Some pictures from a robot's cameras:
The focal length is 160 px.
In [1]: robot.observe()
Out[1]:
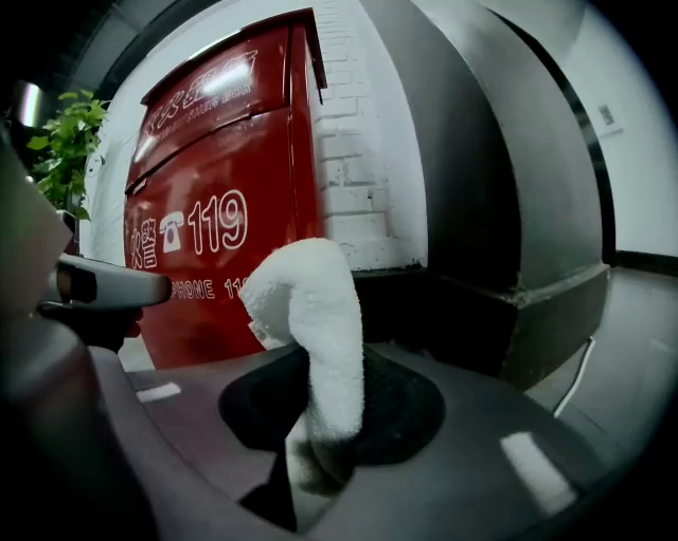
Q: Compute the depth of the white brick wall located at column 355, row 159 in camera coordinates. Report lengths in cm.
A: 32.2 cm
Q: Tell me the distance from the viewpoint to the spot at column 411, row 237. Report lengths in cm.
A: 32.9 cm
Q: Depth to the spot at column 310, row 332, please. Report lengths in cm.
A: 7.6 cm
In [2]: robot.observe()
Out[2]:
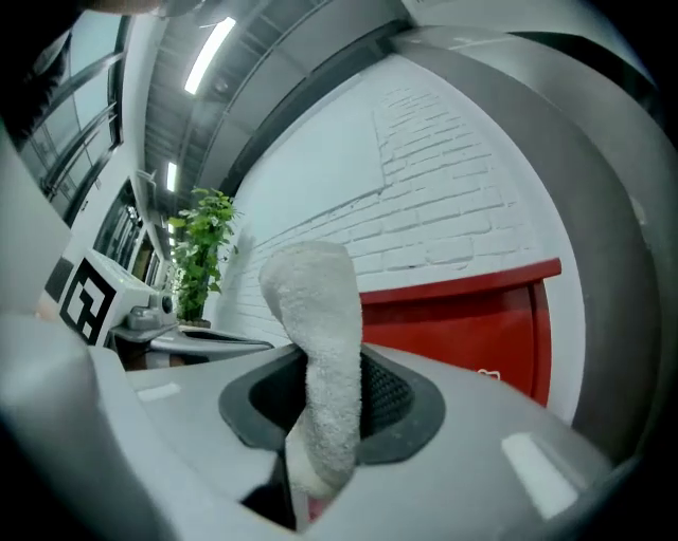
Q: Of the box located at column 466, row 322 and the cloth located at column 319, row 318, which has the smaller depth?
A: the cloth
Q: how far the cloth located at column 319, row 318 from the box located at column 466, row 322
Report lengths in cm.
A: 16.1 cm
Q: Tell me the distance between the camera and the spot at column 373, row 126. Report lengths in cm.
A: 68.7 cm
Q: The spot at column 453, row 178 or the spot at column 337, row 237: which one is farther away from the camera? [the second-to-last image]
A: the spot at column 337, row 237
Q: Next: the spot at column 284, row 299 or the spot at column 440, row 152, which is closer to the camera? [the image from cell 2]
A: the spot at column 284, row 299
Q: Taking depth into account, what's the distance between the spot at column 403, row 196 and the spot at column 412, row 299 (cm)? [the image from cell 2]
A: 43.6 cm
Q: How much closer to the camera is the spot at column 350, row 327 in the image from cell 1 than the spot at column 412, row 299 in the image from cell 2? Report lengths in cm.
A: 9.4 cm
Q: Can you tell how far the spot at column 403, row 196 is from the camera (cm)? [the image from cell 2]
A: 48.5 cm
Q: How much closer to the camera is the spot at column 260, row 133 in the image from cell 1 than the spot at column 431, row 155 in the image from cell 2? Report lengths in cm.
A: 34.2 cm
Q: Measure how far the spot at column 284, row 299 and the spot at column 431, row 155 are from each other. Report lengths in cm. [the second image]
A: 65.8 cm
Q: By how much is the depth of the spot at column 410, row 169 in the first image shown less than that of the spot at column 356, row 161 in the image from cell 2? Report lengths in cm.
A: 37.4 cm
